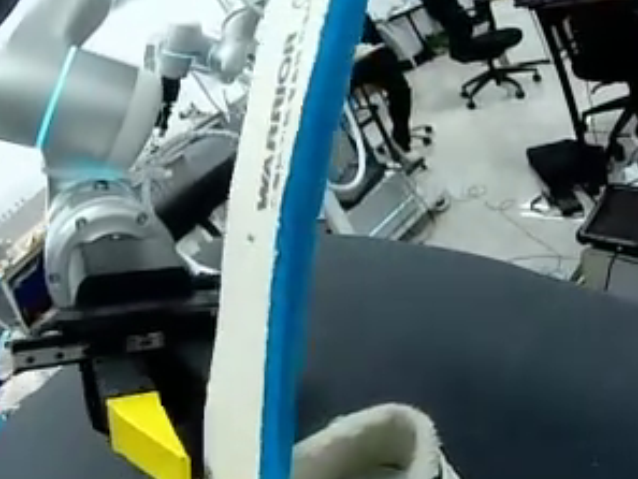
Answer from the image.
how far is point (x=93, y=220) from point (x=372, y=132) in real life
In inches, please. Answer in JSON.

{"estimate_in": 97.1}

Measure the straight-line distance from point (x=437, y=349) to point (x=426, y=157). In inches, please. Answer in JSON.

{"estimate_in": 105.2}

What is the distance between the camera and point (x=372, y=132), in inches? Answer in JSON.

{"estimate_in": 103.1}

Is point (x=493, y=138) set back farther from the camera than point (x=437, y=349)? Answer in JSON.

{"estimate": true}

